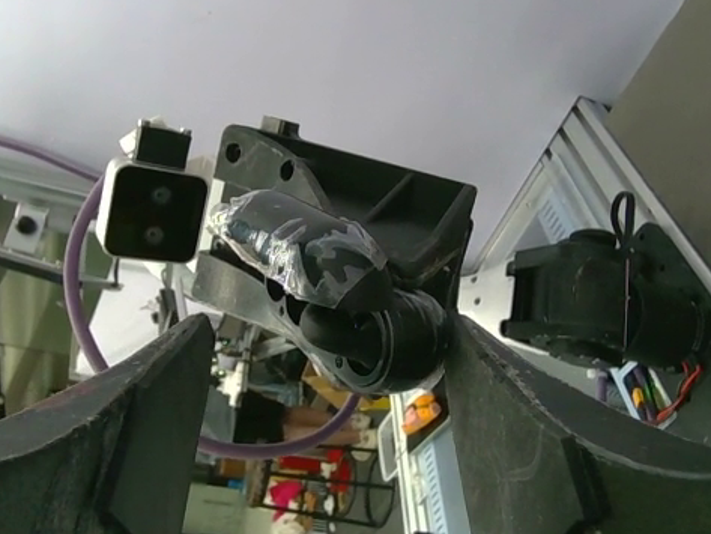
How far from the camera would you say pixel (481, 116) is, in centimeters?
Maybe 68 cm.

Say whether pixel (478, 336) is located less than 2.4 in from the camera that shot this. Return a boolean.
False

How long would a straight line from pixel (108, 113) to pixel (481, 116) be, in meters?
roughly 0.42 m

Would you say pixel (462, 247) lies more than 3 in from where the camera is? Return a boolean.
True

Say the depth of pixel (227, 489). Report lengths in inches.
It's about 166 in away.

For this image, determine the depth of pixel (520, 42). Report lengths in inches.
Close to 24 in.

